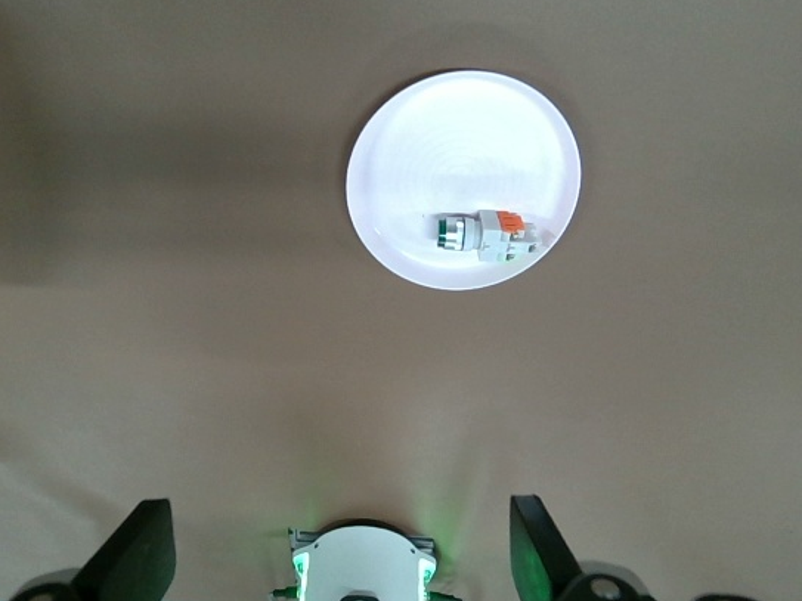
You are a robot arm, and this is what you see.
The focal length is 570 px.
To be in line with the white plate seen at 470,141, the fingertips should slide 8.5 cm to the right.
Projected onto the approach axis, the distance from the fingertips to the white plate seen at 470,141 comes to 30.2 cm.
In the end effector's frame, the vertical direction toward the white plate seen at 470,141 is up.
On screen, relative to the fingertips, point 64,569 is lower.
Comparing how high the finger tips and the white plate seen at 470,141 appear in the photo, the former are lower.
